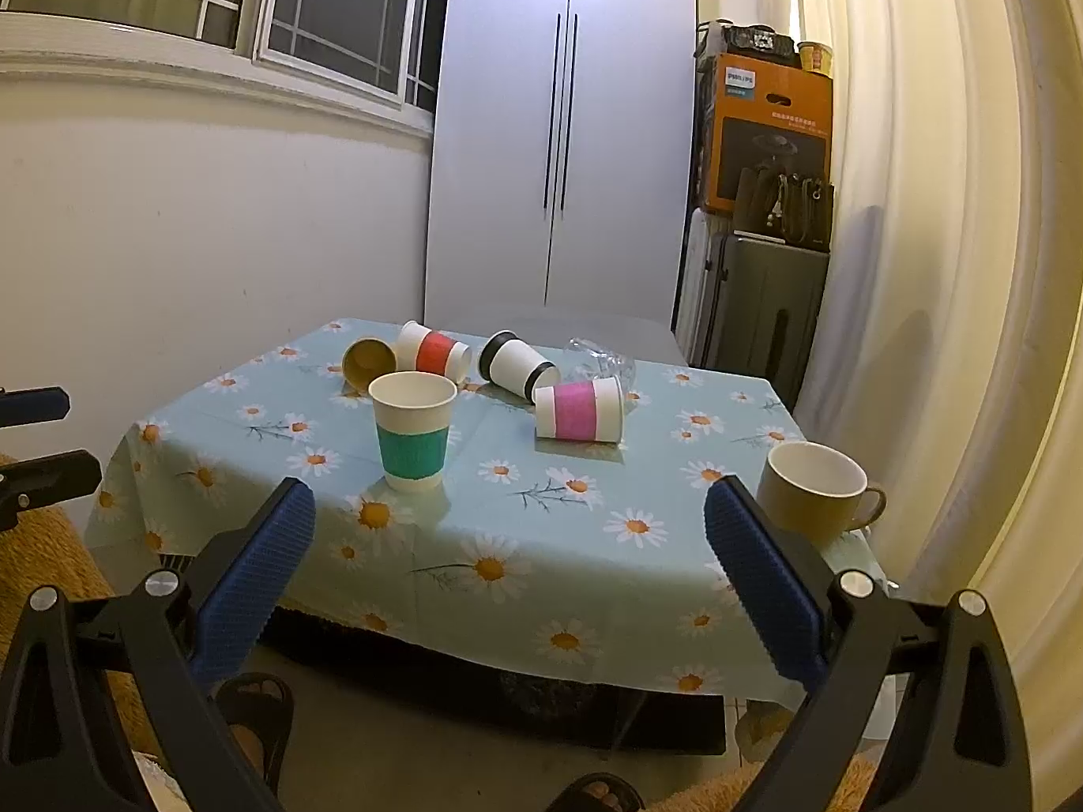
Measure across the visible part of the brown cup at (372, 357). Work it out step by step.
True span ≈ 7.0 cm
Edge pixels: (345, 378), (388, 346)
Span in pixels = √((388 - 345)² + (378 - 346)²) = 54 px
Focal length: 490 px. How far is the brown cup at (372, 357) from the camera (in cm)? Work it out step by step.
Depth = focal length × true span / span in pixels = 490 × 7.0 / 54 = 63.5 cm
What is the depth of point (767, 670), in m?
0.315
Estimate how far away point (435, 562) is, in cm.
36.6
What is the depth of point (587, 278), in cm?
184.6
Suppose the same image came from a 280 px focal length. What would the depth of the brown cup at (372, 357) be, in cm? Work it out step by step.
Depth = focal length × true span / span in pixels = 280 × 7.0 / 54 = 36.3 cm
